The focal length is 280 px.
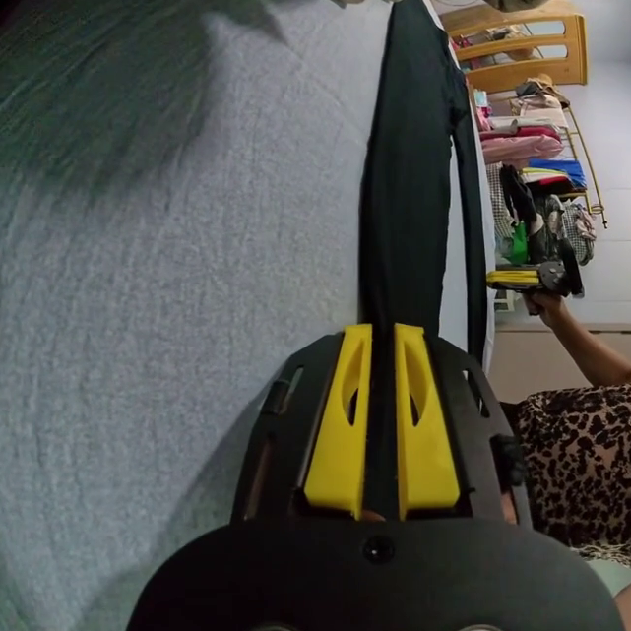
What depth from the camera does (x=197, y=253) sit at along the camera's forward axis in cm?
12.8

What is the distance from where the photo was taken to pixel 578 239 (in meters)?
1.703

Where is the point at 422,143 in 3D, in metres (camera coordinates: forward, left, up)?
(0.344, -0.144, 0.258)

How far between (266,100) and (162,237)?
4.51 inches

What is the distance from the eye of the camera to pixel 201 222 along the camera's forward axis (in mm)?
129

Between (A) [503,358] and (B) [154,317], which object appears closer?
(B) [154,317]

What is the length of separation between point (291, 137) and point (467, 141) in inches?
28.35

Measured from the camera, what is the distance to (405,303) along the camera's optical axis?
0.287m

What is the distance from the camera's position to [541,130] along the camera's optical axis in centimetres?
188.4

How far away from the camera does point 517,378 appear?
228.2cm

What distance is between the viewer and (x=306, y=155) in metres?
0.183

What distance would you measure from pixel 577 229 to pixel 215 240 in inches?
115.55

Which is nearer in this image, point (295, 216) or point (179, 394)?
point (179, 394)

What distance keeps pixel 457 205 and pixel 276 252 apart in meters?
0.516

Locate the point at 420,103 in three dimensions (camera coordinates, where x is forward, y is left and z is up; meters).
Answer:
(0.347, -0.146, 0.342)

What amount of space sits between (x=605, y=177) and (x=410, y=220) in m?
3.718

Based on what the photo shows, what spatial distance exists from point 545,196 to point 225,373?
3.101m

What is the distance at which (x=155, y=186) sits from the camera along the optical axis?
0.361ft

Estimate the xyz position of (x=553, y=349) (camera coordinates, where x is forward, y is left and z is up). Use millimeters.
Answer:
(2076, -2365, -322)

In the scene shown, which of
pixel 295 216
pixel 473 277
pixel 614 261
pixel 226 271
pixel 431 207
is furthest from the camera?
pixel 614 261

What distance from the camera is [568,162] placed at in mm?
1798

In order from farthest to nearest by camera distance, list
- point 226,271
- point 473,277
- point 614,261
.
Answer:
1. point 614,261
2. point 473,277
3. point 226,271
